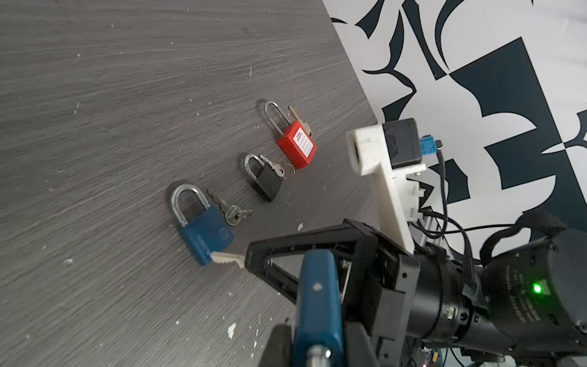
Relative to the camera, pixel [455, 139] sits at a depth of 65.5 centimeters.
Pixel [434, 9] lies at roughly 58.7 centimeters from the camera.
Depth comparison of pixel [352, 135] and the blue padlock near [316, 287]: the farther is pixel [352, 135].
The distance from the camera to pixel [324, 28] minus the distance to pixel [4, 61] comes out to 38.6 centimeters.
